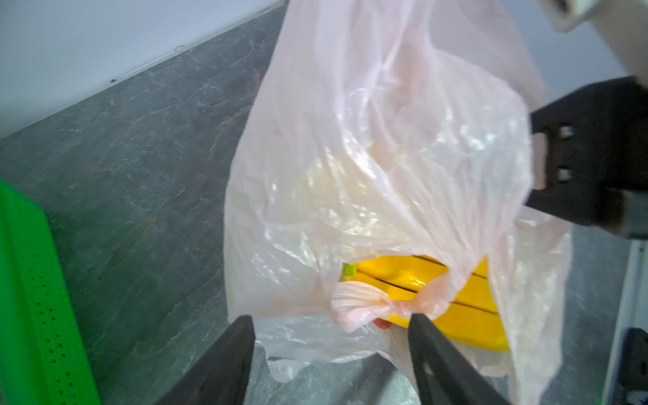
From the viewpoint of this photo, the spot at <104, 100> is 31.9 cm away.
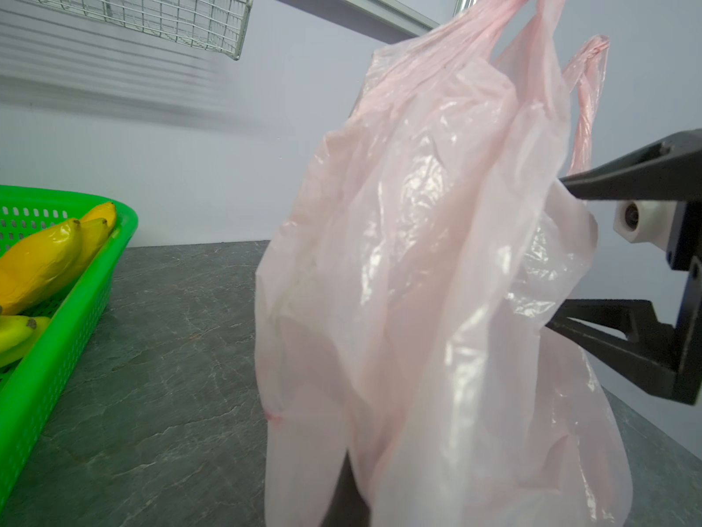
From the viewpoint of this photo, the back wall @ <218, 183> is 50.5 cm away.
